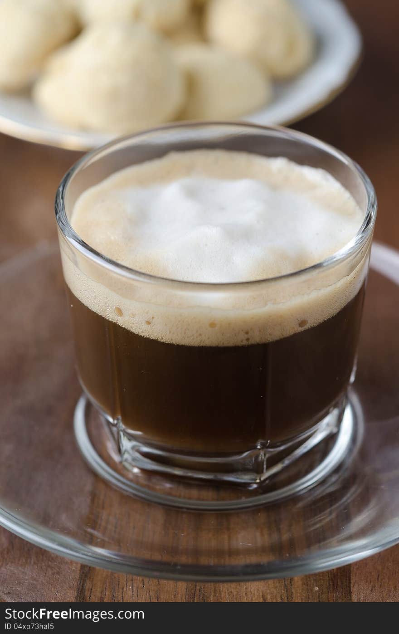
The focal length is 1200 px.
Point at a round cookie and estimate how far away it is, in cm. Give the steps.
Location: (113, 80)
Endpoints: (34, 87), (181, 73)
Size in the image = √((181 − 34)² + (87 − 73)²) = 148 px
Actual size ≈ 5.1 cm
Depth = focal length × actual size ÷ size in the image = 1200 × 5.1 ÷ 148 = 41.4 cm
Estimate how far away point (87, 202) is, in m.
0.295
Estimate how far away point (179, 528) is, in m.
0.279
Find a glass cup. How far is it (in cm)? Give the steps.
Location: (216, 334)
Endpoints: (193, 125), (233, 480)
Size in the image = √((233 − 193)² + (480 − 125)²) = 357 px
Actual size ≈ 8.1 cm
Depth = focal length × actual size ÷ size in the image = 1200 × 8.1 ÷ 357 = 27.2 cm
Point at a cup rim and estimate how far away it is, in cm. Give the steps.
Location: (217, 286)
Endpoints: (58, 215), (375, 207)
Size in the image = √((375 − 58)² + (215 − 207)²) = 317 px
Actual size ≈ 7.1 cm
Depth = focal length × actual size ÷ size in the image = 1200 × 7.1 ÷ 317 = 26.9 cm
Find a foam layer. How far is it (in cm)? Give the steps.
Location: (217, 246)
Endpoints: (63, 256), (365, 251)
Size in the image = √((365 − 63)² + (256 − 251)²) = 302 px
Actual size ≈ 6.9 cm
Depth = focal length × actual size ÷ size in the image = 1200 × 6.9 ÷ 302 = 27.4 cm
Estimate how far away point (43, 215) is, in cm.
41.1
